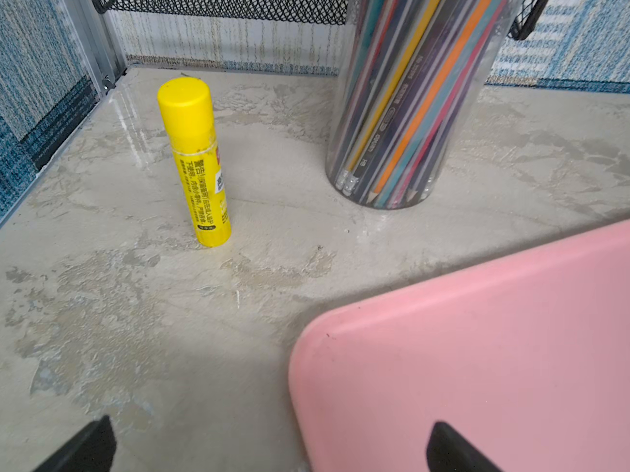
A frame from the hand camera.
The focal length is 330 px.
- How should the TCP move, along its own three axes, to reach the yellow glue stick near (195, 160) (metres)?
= left: 0.038 / up: 0.053 / forward: 0.106
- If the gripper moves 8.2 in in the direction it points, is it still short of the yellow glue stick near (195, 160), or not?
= No
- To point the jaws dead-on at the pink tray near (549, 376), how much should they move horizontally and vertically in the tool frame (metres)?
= right: 0.140 / down: 0.036
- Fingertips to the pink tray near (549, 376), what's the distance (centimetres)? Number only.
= 15.5
